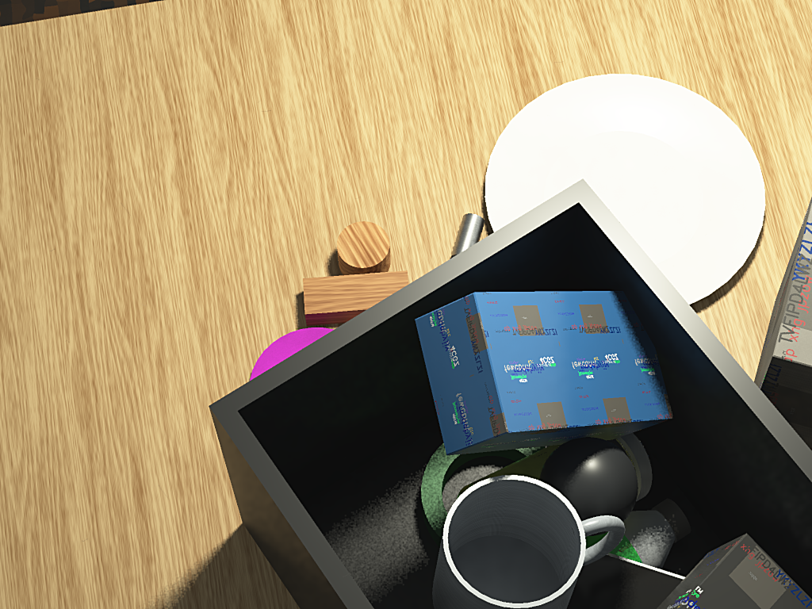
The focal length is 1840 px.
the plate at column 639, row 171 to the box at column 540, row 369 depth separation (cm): 33
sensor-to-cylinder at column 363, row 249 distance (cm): 146
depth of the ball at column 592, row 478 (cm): 122
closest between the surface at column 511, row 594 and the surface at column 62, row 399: surface at column 511, row 594
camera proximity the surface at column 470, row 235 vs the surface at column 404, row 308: surface at column 404, row 308
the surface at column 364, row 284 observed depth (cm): 145
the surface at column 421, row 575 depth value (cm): 136
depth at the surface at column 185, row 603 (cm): 136
